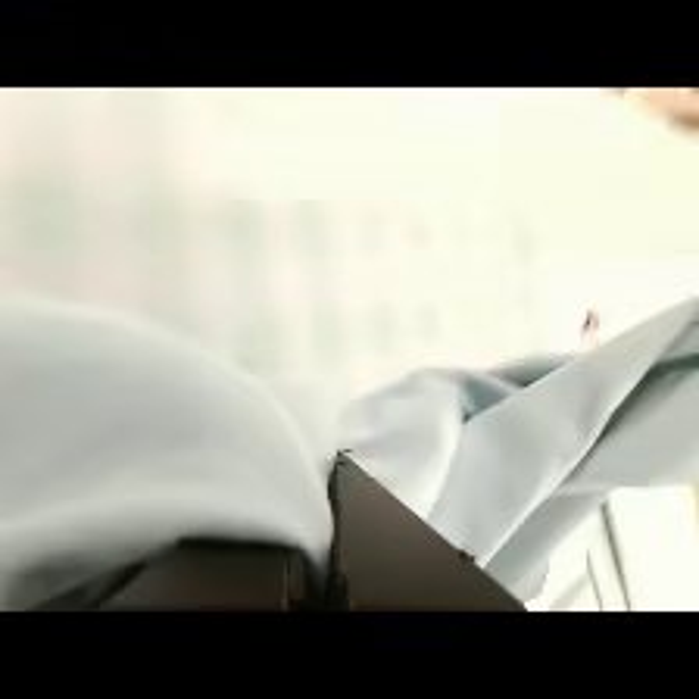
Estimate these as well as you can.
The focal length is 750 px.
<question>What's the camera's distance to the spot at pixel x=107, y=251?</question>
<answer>0.453 m from the camera.</answer>
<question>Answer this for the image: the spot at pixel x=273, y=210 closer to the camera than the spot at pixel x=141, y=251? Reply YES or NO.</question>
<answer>NO.</answer>
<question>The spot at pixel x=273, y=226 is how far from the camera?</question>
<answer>0.572 m.</answer>
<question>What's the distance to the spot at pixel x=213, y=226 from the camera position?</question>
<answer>I'd say 0.526 m.</answer>
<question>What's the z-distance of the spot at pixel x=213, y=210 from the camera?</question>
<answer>Roughly 0.527 m.</answer>
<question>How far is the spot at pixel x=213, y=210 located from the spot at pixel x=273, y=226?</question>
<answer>The distance is about 0.060 m.</answer>
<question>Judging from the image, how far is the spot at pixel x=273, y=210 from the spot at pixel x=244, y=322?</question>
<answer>That's roughly 0.104 m.</answer>
